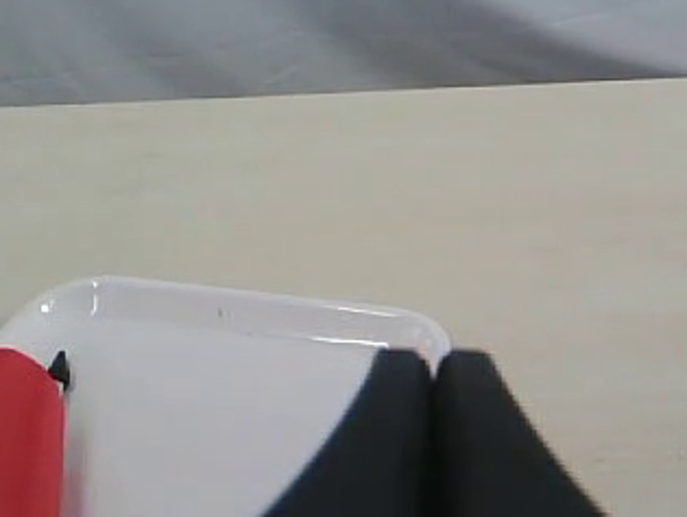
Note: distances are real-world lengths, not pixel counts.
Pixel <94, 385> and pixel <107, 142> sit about 10 inches from each other.
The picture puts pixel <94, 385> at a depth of 18 inches.
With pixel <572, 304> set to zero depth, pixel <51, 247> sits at 3 inches.
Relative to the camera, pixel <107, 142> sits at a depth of 27 inches.
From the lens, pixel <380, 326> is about 19 inches away.
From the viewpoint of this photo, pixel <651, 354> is 18 inches away.
